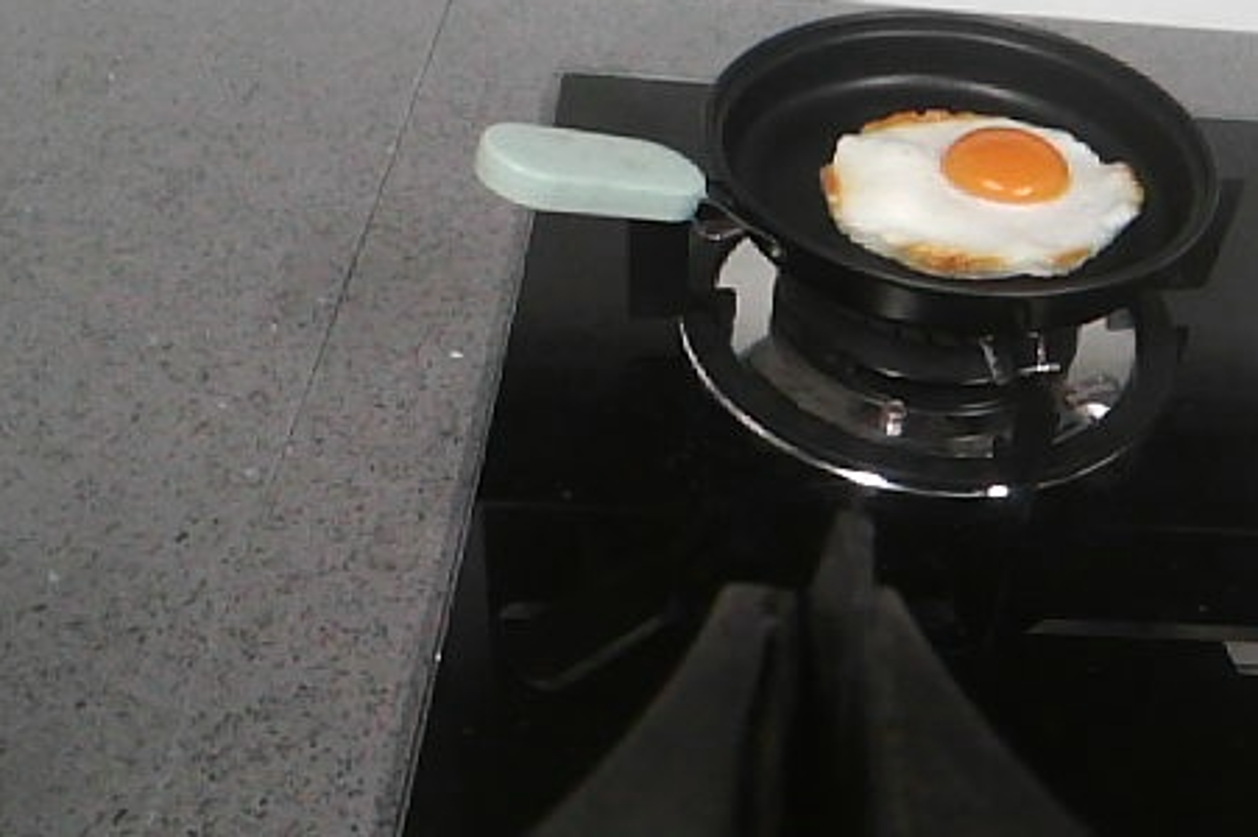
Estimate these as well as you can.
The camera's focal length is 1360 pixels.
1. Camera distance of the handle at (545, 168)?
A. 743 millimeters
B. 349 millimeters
B.
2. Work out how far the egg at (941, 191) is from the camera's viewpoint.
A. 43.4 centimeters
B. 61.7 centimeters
A.
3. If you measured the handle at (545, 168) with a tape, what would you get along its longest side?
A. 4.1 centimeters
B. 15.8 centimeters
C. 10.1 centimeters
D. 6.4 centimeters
D.
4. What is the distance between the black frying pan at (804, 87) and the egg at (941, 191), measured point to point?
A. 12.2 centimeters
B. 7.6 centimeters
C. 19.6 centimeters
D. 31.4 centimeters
B.
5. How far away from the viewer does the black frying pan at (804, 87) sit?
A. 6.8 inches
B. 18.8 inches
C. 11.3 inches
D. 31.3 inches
B.
